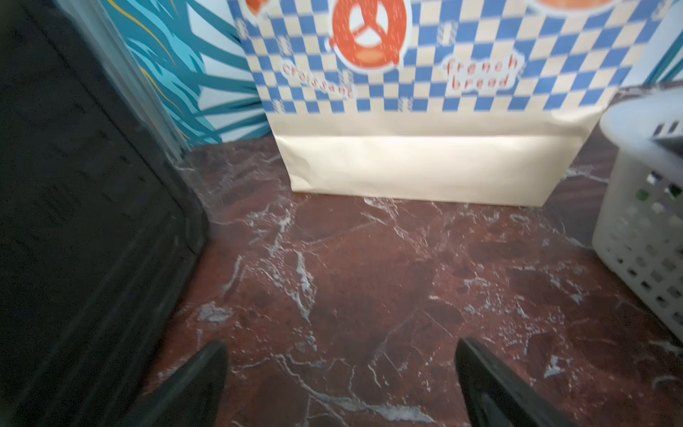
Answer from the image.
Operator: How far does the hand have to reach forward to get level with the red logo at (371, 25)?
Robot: Along the tool axis, the red logo at (371, 25) sits beyond the tool tip by 5.3 inches.
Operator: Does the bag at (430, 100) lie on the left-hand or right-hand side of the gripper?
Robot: The lateral correction needed for the bag at (430, 100) is to the right.
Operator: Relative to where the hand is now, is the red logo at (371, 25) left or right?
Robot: With respect to the fingers, the red logo at (371, 25) is located on the right.
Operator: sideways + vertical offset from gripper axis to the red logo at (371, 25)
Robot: The in-plane displacement from the gripper axis to the red logo at (371, 25) amounts to 0.8 inches right and 4.7 inches up.
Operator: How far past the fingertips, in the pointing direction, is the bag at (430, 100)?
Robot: Measured along the approach axis, the fingertips are short of the bag at (430, 100) by 5.7 inches.
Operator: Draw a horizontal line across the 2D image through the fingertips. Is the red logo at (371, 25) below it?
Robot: No.
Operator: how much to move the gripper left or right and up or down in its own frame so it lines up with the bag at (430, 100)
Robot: In the gripper's frame, pointing the fingers straight at the bag at (430, 100) calls for a shift of 2.8 inches right and 3.0 inches up.
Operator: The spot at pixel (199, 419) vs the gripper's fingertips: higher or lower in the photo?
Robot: The spot at pixel (199, 419) is lower in the photo.
